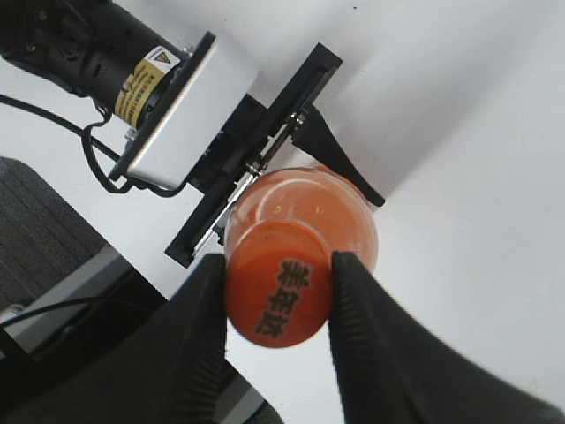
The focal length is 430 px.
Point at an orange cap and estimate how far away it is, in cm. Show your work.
Location: (279, 284)
Edge pixels: (279, 221), (279, 346)
Apparent size = 346 − 221 = 125 px
Real size ≈ 3.2 cm
Distance = focal length × real size ÷ apparent size = 430 × 3.2 ÷ 125 = 11.0 cm
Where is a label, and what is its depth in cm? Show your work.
Location: (160, 61)
Edge pixels: (122, 118), (166, 49)
Apparent size = √((166 − 122)² + (118 − 49)²) = 82 px
Real size ≈ 4.7 cm
Distance = focal length × real size ÷ apparent size = 430 × 4.7 ÷ 82 = 24.6 cm
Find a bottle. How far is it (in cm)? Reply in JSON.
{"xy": [267, 229], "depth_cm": 11.3}
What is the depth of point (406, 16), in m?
0.320
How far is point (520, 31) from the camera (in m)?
0.308
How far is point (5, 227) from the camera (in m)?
1.167
